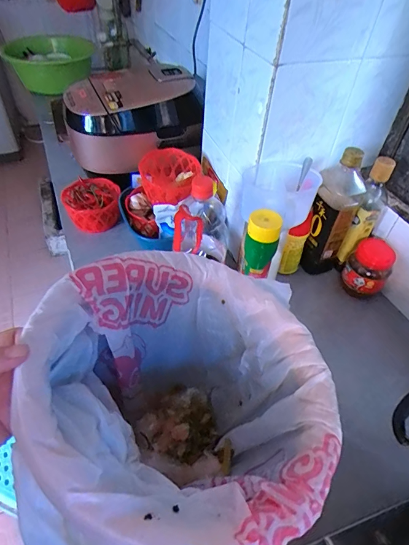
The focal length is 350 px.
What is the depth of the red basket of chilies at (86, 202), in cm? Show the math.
Edges: (60, 198), (119, 198)
True size: about 14.0 cm
Size in pixels = 119 - 60 = 59 px
Depth = focal length * true size / size in pixels = 350 * 14.0 / 59 = 83.1 cm
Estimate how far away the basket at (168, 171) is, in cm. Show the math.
Edges: (138, 171), (200, 171)
True size: about 13.8 cm
Size in pixels = 200 - 138 = 62 px
Depth = focal length * true size / size in pixels = 350 * 13.8 / 62 = 77.9 cm
